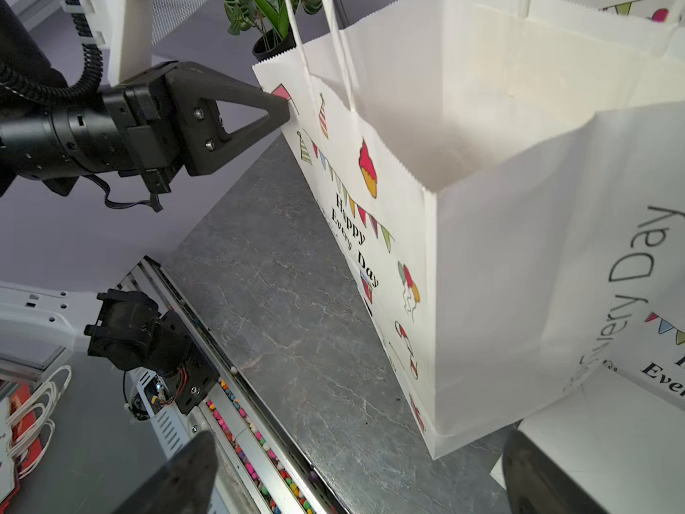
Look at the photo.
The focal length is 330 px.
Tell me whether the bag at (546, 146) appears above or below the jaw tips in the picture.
In the picture, the bag at (546, 146) is above the jaw tips.
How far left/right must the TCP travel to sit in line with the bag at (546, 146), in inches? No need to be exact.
2 in right.
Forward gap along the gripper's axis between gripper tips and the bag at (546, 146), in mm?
The bag at (546, 146): 28 mm.
